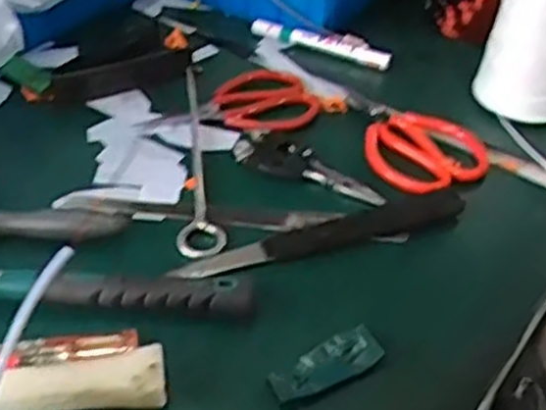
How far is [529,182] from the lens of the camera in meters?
0.602

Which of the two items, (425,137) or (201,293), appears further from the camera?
(425,137)

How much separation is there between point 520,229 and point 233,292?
0.226 m

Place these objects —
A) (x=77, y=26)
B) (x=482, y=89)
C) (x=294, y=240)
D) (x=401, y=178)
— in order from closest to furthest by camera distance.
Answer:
1. (x=294, y=240)
2. (x=401, y=178)
3. (x=482, y=89)
4. (x=77, y=26)

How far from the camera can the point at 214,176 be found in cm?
59.1

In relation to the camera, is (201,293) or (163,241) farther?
(163,241)

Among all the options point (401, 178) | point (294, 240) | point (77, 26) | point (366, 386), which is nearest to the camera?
point (366, 386)

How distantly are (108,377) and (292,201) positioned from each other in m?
0.205

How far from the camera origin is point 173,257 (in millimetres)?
531

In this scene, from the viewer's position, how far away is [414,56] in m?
0.742

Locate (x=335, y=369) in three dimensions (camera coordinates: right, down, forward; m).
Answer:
(0.039, 0.101, 0.472)

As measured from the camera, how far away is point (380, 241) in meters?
0.559

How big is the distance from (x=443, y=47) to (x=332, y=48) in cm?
11.4

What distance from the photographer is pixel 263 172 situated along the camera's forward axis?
60.0cm

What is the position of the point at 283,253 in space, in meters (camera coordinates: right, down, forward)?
(0.007, 0.033, 0.530)

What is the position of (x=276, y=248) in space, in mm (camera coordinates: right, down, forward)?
(3, 30, 536)

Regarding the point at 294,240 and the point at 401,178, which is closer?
the point at 294,240

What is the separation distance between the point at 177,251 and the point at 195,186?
67 millimetres

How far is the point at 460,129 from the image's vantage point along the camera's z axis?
625mm

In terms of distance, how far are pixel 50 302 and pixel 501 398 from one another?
0.588 m

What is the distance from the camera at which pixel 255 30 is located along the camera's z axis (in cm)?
75.1

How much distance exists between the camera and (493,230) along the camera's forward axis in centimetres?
57.2

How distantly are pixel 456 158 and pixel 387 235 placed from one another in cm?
10.4
